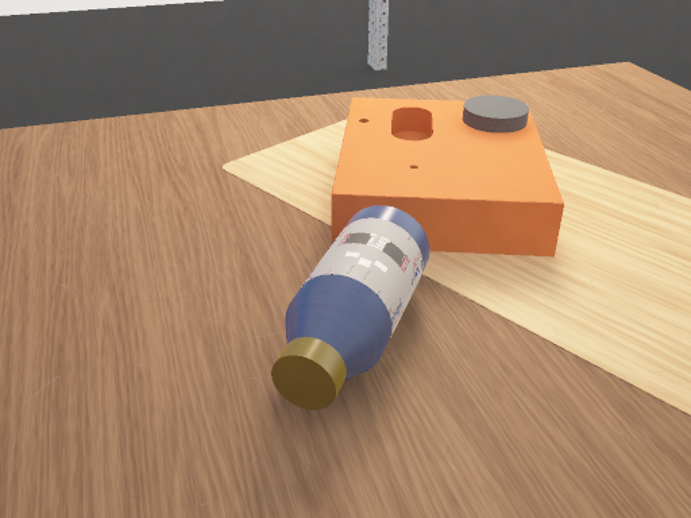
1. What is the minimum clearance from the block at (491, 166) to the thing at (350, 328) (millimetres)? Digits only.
27
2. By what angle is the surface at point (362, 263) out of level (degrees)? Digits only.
12
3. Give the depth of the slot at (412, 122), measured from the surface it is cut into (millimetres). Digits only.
19
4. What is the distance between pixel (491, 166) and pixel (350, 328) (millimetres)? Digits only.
192
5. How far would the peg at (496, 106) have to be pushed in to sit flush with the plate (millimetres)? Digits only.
11
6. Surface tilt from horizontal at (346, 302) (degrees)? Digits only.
32
